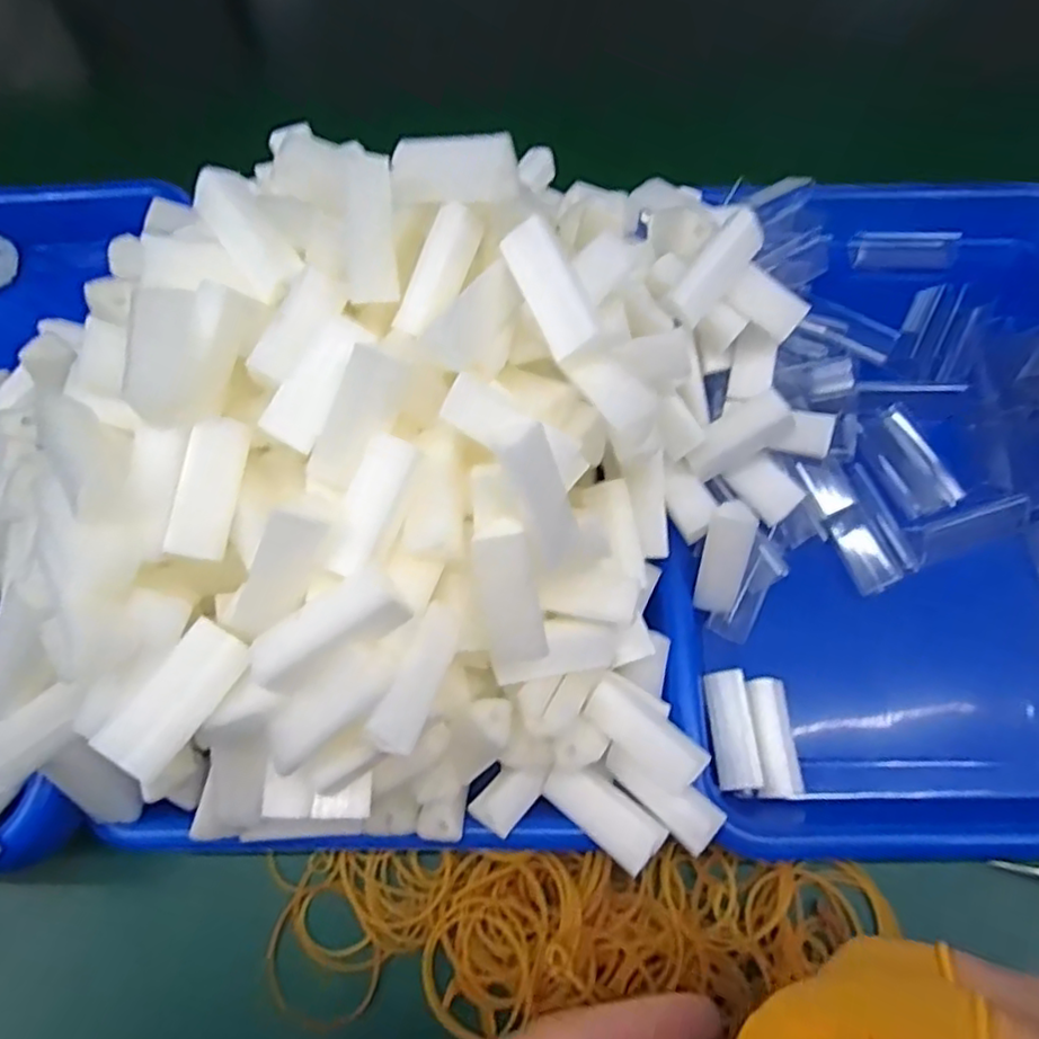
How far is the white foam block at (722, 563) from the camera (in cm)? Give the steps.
Opposite edges: (740, 500), (707, 612)
Real span ≈ 4.8 cm
Span in pixels = √((740 − 707)² + (612 − 500)²) = 117 px
Focal length ≈ 700 px
Distance from the camera = focal length × real span ÷ span in pixels = 700 × 4.8 ÷ 117 = 28.7 cm
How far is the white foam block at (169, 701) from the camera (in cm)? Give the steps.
Opposite edges: (234, 636), (117, 765)
Real span ≈ 5.1 cm
Span in pixels = √((234 − 117)² + (765 − 636)²) = 174 px
Distance from the camera = focal length × real span ÷ span in pixels = 700 × 5.1 ÷ 174 = 20.5 cm
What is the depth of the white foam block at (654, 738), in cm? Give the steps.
Opposite edges: (596, 687), (697, 778)
Real span ≈ 5.2 cm
Span in pixels = √((697 − 596)² + (778 − 687)²) = 136 px
Distance from the camera = focal length × real span ÷ span in pixels = 700 × 5.2 ÷ 136 = 26.8 cm
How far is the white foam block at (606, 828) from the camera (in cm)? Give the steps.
Opposite edges: (553, 770), (651, 857)
Real span ≈ 5.0 cm
Span in pixels = √((651 − 553)² + (857 − 770)²) = 131 px
Distance from the camera = focal length × real span ÷ span in pixels = 700 × 5.0 ÷ 131 = 26.7 cm
